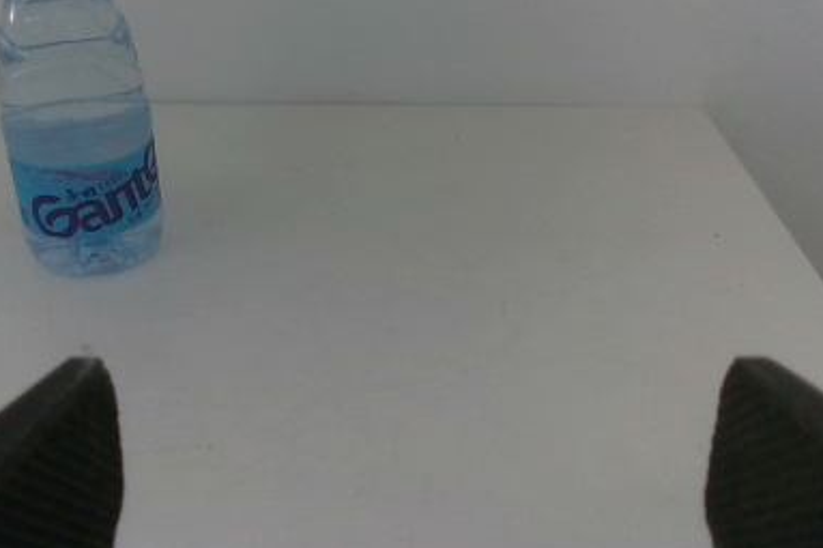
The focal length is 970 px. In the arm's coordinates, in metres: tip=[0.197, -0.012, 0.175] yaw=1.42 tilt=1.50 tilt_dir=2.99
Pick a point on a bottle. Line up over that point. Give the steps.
Bottle: at (71, 87)
Spot straight below the gripper: below the picture
Error right in the picture ~ -0.134 m
Error up in the picture ~ 0.302 m
Picture right, in the arm's axes = (cos(yaw), sin(yaw)) = (cos(1.42), sin(1.42)) = (0.150, 0.989)
Picture up, in the arm's axes = (-sin(yaw), cos(yaw)) = (-0.989, 0.150)
Move = error right * picture right + error up * picture up = -0.134 * (0.150, 0.989) + 0.302 * (-0.989, 0.150) = (-0.319, -0.087) m
Goal = tip + move = (0.197, -0.012) + (-0.319, -0.087) = (-0.122, -0.099) m
Length of the move = sqrt((-0.319)**2 + (-0.087)**2) = 0.331 m
Lined up before moving (within 0.02 m)? 0.331 >= 0.02, so no
